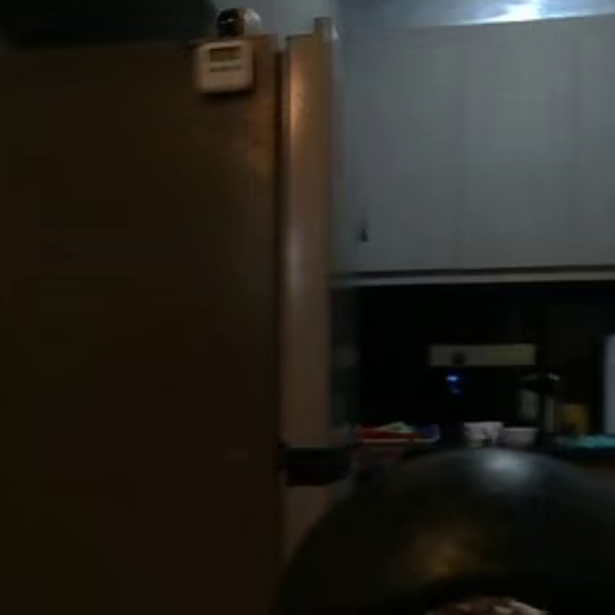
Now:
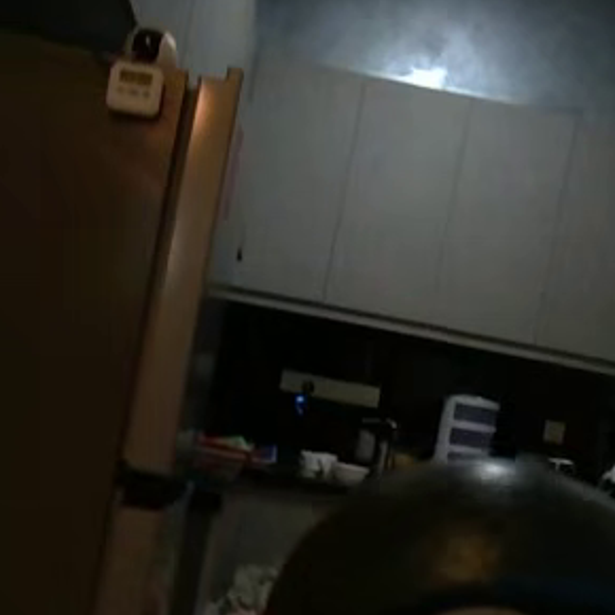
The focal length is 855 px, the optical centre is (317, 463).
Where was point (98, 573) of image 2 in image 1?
[278, 561]
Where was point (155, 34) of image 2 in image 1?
[237, 12]
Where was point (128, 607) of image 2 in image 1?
hidden
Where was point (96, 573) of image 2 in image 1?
[276, 562]
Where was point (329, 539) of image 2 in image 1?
on the gripper
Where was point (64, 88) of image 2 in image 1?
[157, 83]
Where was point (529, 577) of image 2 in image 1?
on the gripper
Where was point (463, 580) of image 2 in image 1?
on the gripper
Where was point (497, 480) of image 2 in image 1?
on the gripper
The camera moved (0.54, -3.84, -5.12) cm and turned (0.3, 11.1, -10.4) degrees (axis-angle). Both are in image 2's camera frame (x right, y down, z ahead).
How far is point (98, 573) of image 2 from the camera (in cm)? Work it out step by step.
In image 1: (278, 561)
Lens distortion: small
With the camera's turn undone = (278, 561) rotated by (-0.3, -11.1, 10.4) degrees = (91, 544)
Shift in y = 544 - 573 = -29 px
Pixels from centre = 544 - 463 = 81 px
Depth = (focal length * move down - pixels from centre * move ahead) / shift = (855 * (-3.84) - 81 * (-5.12)) / (-29) = (-3283.2 - (-414.72)) / (-29) = -2868.48 / (-29) = 98.9 cm
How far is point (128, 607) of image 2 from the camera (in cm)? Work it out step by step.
In image 1: hidden, so can't triangulate
Estimated depth ≈ 99.8 cm
